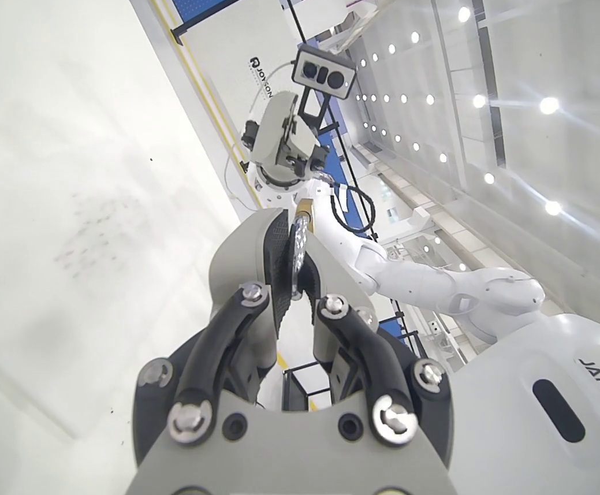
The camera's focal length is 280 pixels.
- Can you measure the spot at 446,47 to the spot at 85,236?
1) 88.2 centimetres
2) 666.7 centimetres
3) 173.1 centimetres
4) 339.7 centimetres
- 2
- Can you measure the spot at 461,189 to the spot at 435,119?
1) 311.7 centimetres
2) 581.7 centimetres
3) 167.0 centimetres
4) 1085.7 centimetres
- 3
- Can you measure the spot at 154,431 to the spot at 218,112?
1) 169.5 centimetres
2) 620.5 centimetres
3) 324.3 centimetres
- 3
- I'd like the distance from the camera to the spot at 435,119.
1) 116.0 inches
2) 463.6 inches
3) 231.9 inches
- 3
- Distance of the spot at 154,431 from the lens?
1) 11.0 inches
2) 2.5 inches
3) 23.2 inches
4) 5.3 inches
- 2
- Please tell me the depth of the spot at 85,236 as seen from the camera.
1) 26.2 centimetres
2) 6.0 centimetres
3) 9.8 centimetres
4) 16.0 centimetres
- 1
